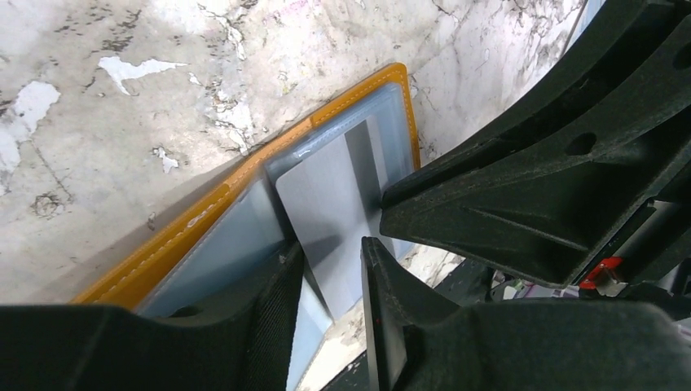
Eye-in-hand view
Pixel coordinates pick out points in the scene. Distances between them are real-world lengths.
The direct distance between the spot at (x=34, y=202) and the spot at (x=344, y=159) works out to 97mm.
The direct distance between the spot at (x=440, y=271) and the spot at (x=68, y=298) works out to 231mm.
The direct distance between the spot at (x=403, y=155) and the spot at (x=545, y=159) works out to 66mm.
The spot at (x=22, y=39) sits 76mm from the camera.
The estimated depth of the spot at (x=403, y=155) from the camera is 171mm.
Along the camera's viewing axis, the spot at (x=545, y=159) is 120mm out.
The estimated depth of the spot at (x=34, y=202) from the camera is 85mm.
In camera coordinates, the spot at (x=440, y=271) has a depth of 272mm.
